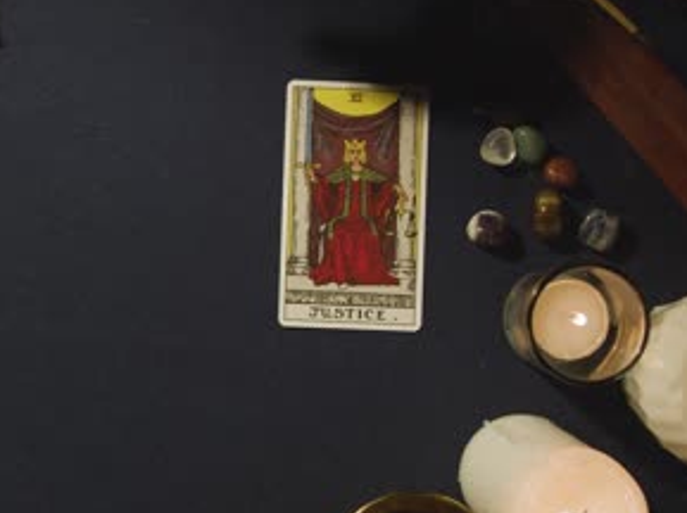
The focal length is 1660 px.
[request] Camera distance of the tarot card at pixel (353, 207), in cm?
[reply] About 80.0 cm
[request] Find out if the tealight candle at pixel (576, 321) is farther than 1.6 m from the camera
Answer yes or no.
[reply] No
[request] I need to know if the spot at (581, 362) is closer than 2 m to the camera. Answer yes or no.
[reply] Yes
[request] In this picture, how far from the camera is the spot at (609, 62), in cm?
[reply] About 78.9 cm
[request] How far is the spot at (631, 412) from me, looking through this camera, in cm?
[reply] About 79.2 cm
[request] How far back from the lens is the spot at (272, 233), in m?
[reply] About 0.801 m
